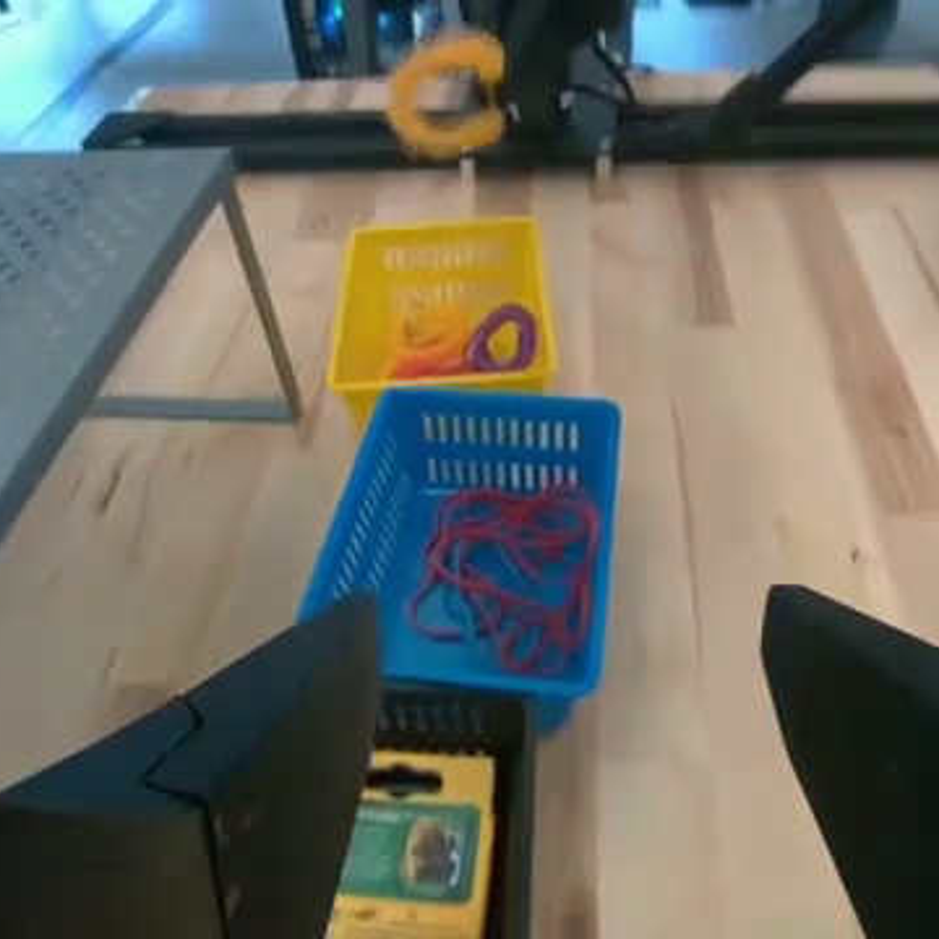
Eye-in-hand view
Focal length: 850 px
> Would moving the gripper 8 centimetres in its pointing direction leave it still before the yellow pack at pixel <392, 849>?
Yes
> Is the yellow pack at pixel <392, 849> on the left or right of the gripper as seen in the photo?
Left, no doubt.
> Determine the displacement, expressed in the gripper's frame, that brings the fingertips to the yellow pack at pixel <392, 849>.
Shift 5.1 centimetres to the left, 16.9 centimetres down and 13.8 centimetres forward.
